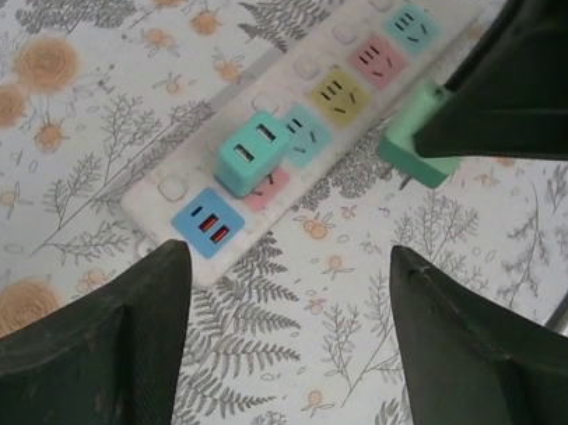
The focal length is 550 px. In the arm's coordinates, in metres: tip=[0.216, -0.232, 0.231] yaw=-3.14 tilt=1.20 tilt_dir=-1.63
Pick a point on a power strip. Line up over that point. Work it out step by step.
Power strip: at (347, 73)
Spot straight below the gripper: (237, 320)
Offset right in the image ≈ 0.069 m
Offset up in the image ≈ 0.168 m
Image right, in the arm's axes = (cos(yaw), sin(yaw)) = (cos(-3.14), sin(-3.14)) = (-1.000, -0.002)
Image up, in the arm's axes = (-sin(yaw), cos(yaw)) = (0.002, -1.000)
Move = offset right × image right + offset up × image up = 0.069 × (-1.000, -0.002) + 0.168 × (0.002, -1.000) = (-0.069, -0.168) m
Target = tip + move = (0.216, -0.232) + (-0.069, -0.168) = (0.147, -0.400) m
Distance to move = √((-0.069)² + (-0.168)²) = 0.182 m
Lined up to begin with (within 0.02 m)? 0.182 ≥ 0.02, so no
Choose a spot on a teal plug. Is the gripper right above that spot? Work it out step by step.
Teal plug: at (256, 148)
Spot straight below the gripper: (237, 320)
Offset right in the image ≈ 0.002 m
Offset up in the image ≈ 0.088 m
Image right, in the arm's axes = (cos(yaw), sin(yaw)) = (cos(-3.14), sin(-3.14)) = (-1.000, -0.002)
Image up, in the arm's axes = (-sin(yaw), cos(yaw)) = (0.002, -1.000)
Move = offset right × image right + offset up × image up = 0.002 × (-1.000, -0.002) + 0.088 × (0.002, -1.000) = (-0.002, -0.088) m
Target = tip + move = (0.216, -0.232) + (-0.002, -0.088) = (0.214, -0.320) m
Distance to move = √((-0.002)² + (-0.088)²) = 0.088 m
Lined up (within 0.02 m)? 0.088 ≥ 0.02, so no
